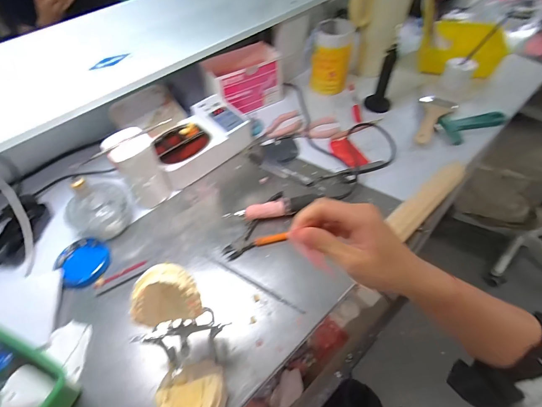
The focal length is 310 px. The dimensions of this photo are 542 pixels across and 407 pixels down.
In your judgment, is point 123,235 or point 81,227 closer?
point 81,227

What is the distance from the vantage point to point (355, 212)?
0.28 meters

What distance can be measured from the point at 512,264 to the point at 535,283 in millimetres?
106

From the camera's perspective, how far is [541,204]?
1.25 metres

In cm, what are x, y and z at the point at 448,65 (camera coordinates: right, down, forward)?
(36.9, -28.8, 66.4)

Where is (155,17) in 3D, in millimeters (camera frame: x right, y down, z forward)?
(-225, -358, 587)

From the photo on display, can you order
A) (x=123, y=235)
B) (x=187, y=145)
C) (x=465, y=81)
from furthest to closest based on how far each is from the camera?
(x=465, y=81) > (x=187, y=145) > (x=123, y=235)

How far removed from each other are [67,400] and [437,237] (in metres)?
1.47

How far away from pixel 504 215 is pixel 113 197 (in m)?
1.33

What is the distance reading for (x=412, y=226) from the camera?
1.687 feet

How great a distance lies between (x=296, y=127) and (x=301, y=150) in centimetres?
6.5

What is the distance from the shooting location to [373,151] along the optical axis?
0.60 m

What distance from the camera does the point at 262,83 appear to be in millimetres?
648

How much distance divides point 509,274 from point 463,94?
0.93 m

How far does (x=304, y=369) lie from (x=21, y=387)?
37.3 centimetres

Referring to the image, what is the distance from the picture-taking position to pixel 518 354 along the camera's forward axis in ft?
1.00

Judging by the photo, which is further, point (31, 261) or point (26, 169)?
point (26, 169)

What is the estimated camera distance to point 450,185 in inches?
21.87

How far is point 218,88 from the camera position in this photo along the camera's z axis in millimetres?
606

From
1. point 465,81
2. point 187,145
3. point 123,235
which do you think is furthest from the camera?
point 465,81

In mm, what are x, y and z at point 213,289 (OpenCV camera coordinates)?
(-82, 122, 428)

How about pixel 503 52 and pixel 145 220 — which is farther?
pixel 503 52

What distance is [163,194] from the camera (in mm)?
520
